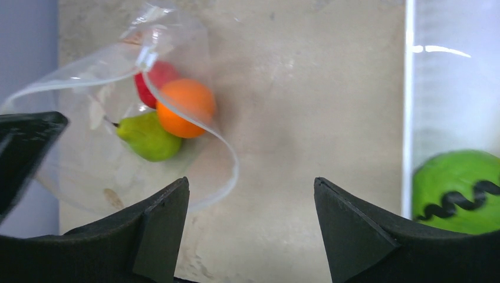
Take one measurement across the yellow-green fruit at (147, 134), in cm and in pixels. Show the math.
Physical span ≈ 7.4 cm
Edge pixels: (130, 117), (170, 157)
Apparent span = √((170 - 130)² + (157 - 117)²) = 57 px
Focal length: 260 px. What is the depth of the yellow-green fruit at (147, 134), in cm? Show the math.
Distance from the camera = focal length · physical span / apparent span = 260 · 7.4 / 57 = 33.8 cm
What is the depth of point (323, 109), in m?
0.30
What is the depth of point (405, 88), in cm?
26.9
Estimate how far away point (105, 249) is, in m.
0.07
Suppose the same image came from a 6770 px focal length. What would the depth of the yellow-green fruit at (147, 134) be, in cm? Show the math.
Distance from the camera = focal length · physical span / apparent span = 6770 · 7.4 / 57 = 878.9 cm
